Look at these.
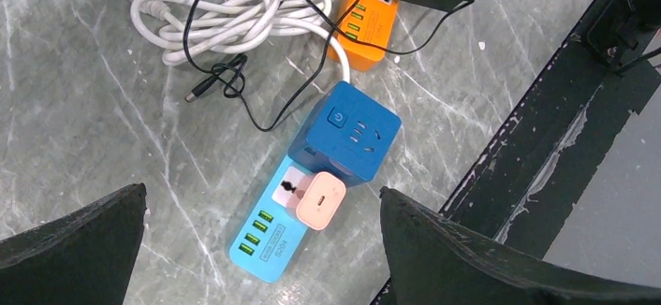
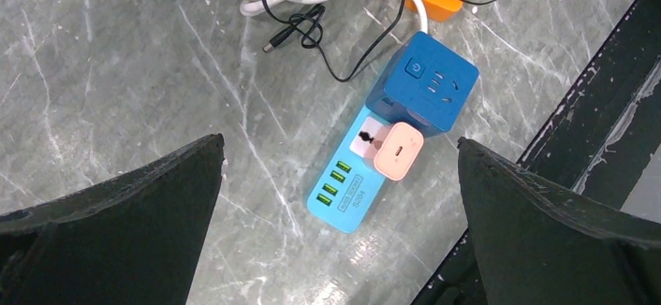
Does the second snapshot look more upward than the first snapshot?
no
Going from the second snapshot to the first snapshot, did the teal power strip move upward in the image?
no
